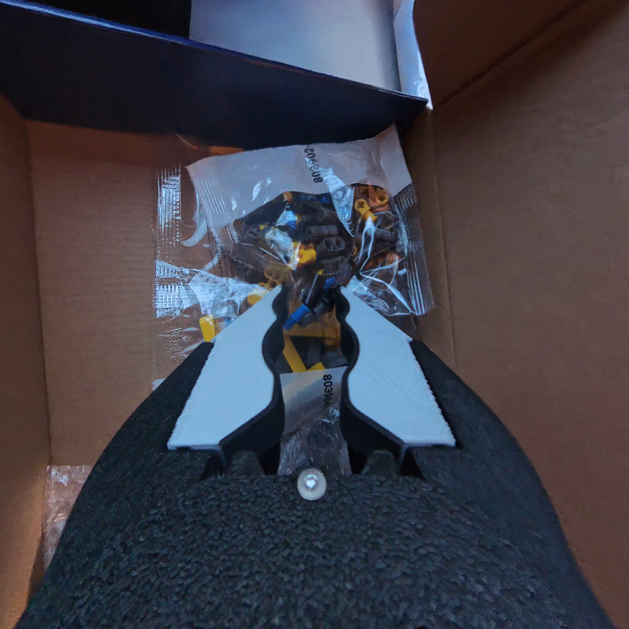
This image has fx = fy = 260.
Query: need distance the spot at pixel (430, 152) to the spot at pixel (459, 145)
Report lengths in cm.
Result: 1.8 cm
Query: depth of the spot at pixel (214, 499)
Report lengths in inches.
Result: 1.9 in
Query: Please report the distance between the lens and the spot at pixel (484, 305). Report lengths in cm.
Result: 14.6 cm
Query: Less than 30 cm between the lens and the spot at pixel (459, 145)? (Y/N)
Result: Y
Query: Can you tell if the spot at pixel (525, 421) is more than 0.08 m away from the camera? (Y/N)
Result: Y
